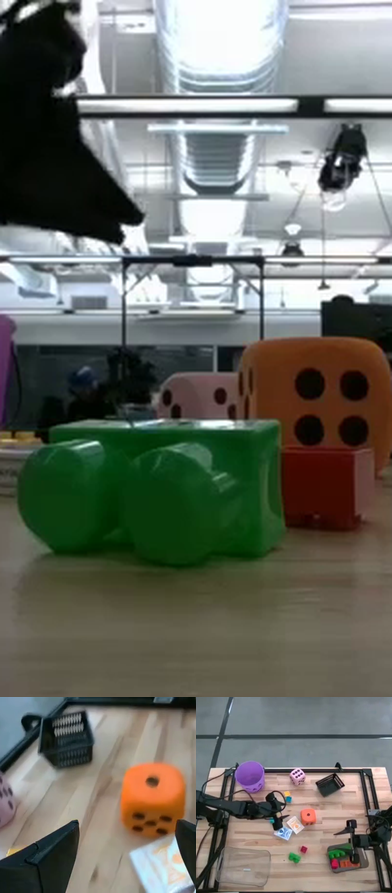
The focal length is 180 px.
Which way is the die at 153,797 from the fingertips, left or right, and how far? 0.04 m to the right, approximately.
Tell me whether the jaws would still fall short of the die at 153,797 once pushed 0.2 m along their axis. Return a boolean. False
